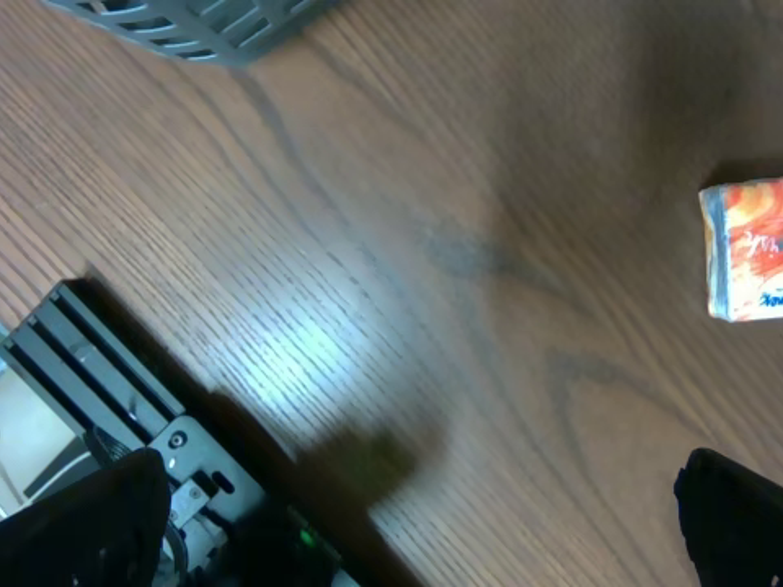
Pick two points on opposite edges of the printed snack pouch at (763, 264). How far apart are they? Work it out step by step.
Actual span ≈ 7.1 cm
Opposite edges: (756, 182), (769, 317)
Span in the image = √((769 - 756)² + (317 - 182)²) = 136 px
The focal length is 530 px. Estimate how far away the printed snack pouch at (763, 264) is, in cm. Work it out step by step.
Depth = focal length × actual span / span in the image = 530 × 7.1 / 136 = 27.7 cm
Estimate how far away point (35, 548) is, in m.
0.064
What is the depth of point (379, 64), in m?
0.305
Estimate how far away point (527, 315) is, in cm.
31.2
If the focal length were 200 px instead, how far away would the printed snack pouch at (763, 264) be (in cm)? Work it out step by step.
Depth = focal length × actual span / span in the image = 200 × 7.1 / 136 = 10.4 cm
